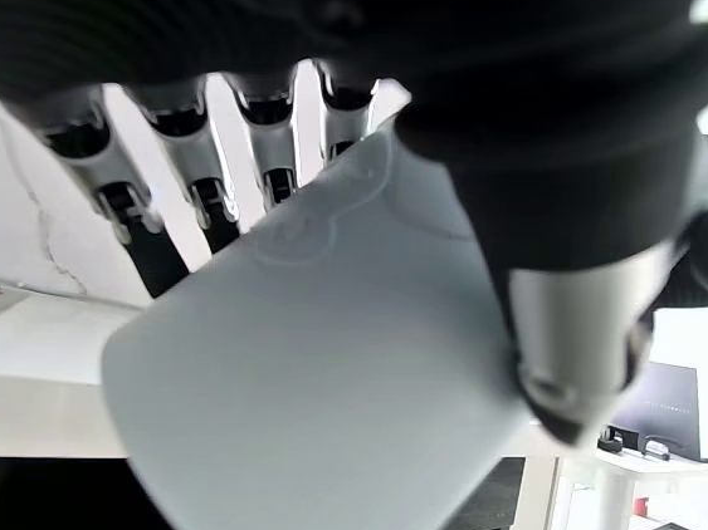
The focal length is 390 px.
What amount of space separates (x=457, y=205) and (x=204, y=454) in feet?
0.285

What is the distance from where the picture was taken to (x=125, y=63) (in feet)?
0.214

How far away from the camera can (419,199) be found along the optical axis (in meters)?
0.103

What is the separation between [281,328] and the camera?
0.320ft

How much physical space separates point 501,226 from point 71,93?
0.095m

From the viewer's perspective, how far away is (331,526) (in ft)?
0.287

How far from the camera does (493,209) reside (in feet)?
0.204

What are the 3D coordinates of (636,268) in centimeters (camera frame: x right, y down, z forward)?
(4.7, 0.1, 6.3)

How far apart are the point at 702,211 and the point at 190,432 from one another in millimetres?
157

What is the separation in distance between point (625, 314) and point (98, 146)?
13.5 cm

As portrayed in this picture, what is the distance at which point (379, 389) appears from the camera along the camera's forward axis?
9.2 centimetres

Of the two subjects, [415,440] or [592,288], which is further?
[415,440]

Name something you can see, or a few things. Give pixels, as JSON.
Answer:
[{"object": "cup", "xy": [330, 387]}]

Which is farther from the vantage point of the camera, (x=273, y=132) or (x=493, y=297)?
(x=273, y=132)

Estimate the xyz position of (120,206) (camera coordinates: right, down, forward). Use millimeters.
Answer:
(-71, -17, 126)

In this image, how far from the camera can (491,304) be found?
0.099 m

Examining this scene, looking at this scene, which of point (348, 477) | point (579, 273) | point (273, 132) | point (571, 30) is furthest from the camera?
point (273, 132)

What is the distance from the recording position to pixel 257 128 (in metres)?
0.159
